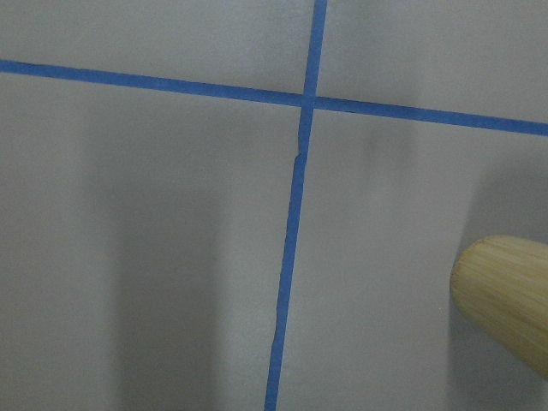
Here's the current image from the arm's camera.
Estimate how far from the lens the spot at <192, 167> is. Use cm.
32.8
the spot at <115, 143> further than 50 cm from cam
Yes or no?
no
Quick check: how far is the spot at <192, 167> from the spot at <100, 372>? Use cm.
19.5
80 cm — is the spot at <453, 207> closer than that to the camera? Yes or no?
yes
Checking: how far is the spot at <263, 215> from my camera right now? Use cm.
33.1
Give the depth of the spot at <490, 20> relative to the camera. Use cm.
31.9
